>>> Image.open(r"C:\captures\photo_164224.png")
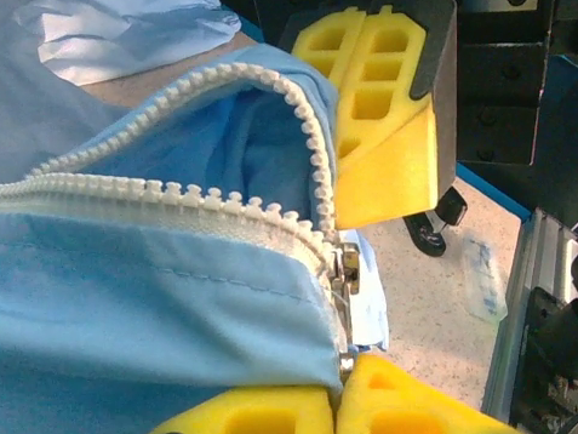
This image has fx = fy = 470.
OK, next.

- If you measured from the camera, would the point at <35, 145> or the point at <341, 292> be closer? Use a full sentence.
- Between the point at <35, 145> and the point at <341, 292>, the lens is nearest to the point at <341, 292>.
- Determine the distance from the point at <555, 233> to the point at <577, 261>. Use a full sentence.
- The distance from the point at <555, 233> to the point at <577, 261> is 31.1 cm.
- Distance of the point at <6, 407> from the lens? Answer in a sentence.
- The distance from the camera to the point at <6, 407> comes out to 8.5 cm.
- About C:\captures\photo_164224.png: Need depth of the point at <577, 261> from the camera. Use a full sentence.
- Seen from the camera, the point at <577, 261> lies at a depth of 40.8 cm.
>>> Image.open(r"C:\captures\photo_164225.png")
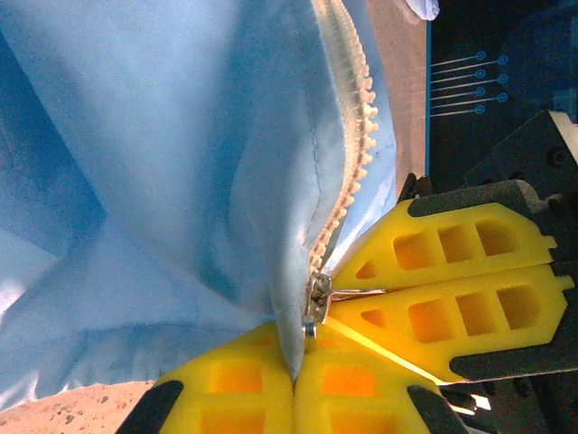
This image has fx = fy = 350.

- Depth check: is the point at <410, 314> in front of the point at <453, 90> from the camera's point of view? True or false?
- true
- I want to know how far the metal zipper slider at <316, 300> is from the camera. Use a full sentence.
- The metal zipper slider at <316, 300> sits 9.2 cm from the camera.
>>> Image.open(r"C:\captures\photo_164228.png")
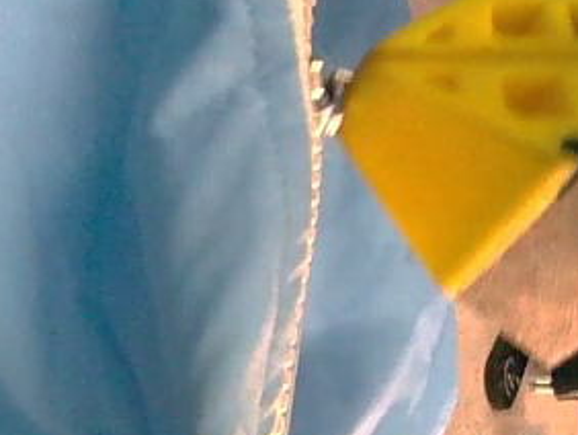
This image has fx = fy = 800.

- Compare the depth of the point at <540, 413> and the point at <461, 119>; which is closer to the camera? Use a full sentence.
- Between the point at <540, 413> and the point at <461, 119>, the one closer to the camera is the point at <461, 119>.
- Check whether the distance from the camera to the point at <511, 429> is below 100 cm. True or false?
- true
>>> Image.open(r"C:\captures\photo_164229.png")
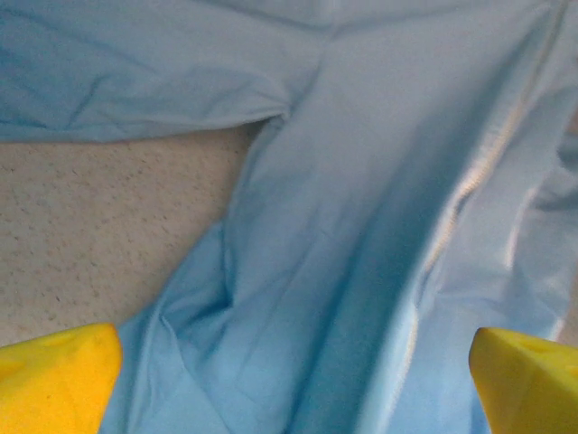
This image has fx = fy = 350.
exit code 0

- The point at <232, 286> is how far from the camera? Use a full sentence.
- Measured from the camera, the point at <232, 286> is 30.2 cm away.
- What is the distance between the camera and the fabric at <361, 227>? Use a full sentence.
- Looking through the camera, the fabric at <361, 227> is about 33.5 cm away.
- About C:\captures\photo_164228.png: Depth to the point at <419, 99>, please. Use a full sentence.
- The camera sees the point at <419, 99> at a depth of 13.3 cm.
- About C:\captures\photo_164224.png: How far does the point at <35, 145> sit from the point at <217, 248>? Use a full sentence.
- Measured in 3D, the distance from the point at <217, 248> to the point at <35, 145> is 36.4 cm.
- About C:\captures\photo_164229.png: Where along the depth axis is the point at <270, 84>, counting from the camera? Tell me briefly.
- The depth at the point at <270, 84> is 33.9 cm.
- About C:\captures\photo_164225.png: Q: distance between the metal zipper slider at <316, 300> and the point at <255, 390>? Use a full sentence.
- The metal zipper slider at <316, 300> and the point at <255, 390> sit about 2.8 cm from each other.
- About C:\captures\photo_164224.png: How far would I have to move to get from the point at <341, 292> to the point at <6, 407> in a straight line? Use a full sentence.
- Going straight from the point at <341, 292> to the point at <6, 407> covers 6.2 cm.
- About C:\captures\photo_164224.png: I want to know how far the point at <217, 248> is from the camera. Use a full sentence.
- Along the camera's viewing axis, the point at <217, 248> is 7.7 cm out.
